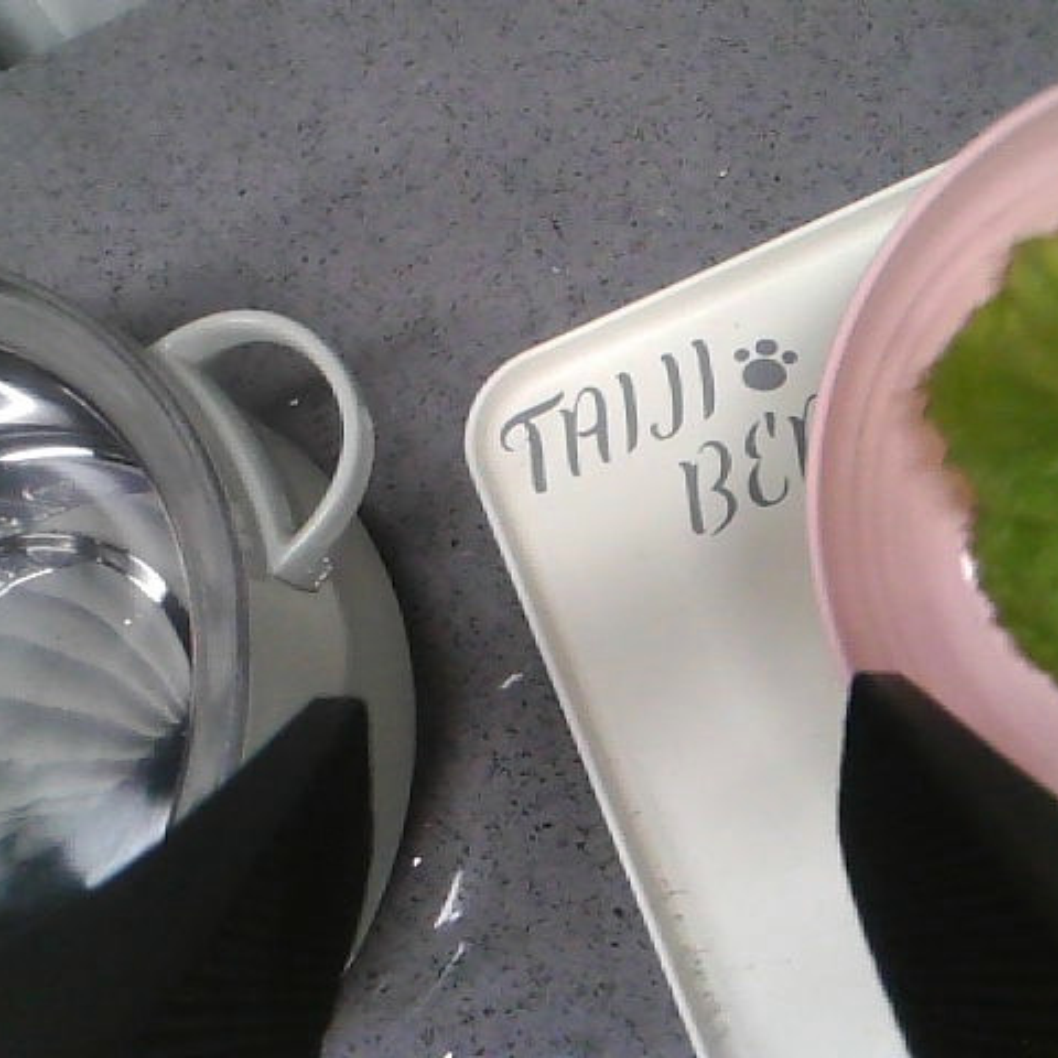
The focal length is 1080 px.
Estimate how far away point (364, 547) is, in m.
0.33
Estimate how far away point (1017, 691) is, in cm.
33.2
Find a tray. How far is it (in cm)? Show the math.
Position in the image: (638, 446)
Edges: (678, 1000), (698, 276)
Size in pixels = √((698 − 678)² + (1000 − 276)²) = 724 px
True size ≈ 23.4 cm
Depth = focal length × true size ÷ size in pixels = 1080 × 23.4 ÷ 724 = 34.9 cm
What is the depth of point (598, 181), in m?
0.42
